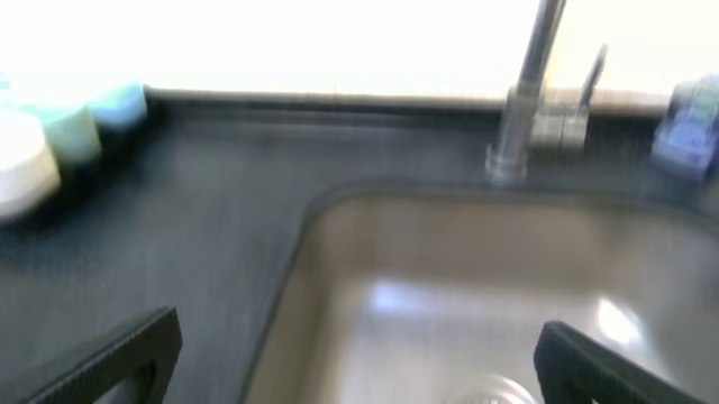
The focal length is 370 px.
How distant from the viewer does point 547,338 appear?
93mm

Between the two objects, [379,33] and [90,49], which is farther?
[90,49]

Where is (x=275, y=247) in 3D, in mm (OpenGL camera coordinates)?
(-78, -40, -352)

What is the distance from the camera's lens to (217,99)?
0.522m

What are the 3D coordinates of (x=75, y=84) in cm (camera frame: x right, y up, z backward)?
(-35.3, 15.2, -45.7)

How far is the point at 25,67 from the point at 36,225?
295mm

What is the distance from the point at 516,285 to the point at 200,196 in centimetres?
39.5

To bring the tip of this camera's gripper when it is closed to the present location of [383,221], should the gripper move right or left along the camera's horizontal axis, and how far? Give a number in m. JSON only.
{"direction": "right", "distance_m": 0.030}

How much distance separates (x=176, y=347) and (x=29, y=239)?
0.399m

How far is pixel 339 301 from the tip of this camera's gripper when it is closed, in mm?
356

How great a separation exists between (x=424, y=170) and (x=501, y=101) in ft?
0.496

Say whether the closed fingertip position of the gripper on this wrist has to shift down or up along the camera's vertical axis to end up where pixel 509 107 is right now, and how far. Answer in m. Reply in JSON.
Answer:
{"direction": "up", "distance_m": 0.136}

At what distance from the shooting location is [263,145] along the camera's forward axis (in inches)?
19.24

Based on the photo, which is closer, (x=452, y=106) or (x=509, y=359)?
(x=509, y=359)

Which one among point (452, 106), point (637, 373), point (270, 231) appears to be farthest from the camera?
point (452, 106)

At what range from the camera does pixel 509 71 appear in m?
0.468

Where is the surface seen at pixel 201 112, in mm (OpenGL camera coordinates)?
(-228, 136, -538)

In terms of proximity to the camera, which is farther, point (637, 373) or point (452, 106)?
point (452, 106)

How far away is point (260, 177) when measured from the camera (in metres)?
0.436

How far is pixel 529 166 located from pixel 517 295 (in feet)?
0.531

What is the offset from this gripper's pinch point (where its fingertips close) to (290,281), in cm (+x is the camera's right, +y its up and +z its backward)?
(-6.0, -3.7, -22.8)

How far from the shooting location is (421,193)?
0.408 meters

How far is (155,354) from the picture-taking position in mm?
86

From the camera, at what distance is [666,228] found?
395mm

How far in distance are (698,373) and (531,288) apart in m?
0.163

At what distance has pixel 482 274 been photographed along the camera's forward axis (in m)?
0.463

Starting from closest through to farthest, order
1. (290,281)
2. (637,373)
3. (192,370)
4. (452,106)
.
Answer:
1. (637,373)
2. (192,370)
3. (290,281)
4. (452,106)
